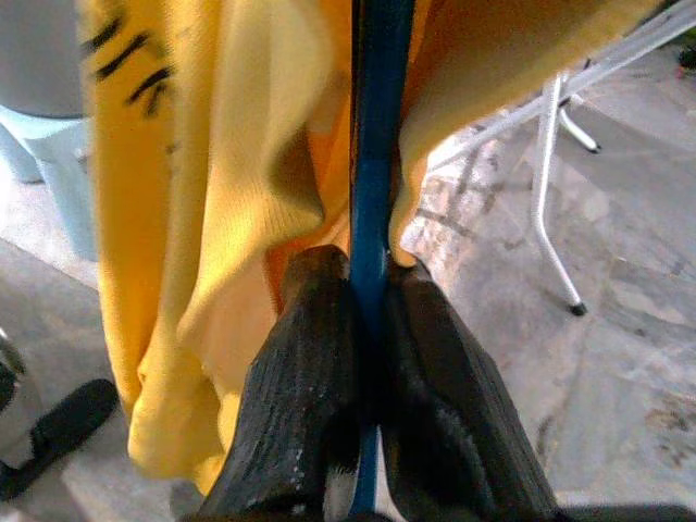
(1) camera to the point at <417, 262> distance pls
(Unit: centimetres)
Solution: About 8.7 centimetres
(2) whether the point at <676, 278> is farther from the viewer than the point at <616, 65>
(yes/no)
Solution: Yes
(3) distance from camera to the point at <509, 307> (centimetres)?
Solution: About 90.6 centimetres
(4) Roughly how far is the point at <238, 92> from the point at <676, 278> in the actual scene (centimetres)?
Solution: About 124.0 centimetres
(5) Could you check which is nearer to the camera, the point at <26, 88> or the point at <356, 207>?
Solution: The point at <356, 207>
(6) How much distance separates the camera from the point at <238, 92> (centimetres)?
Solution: About 7.9 centimetres
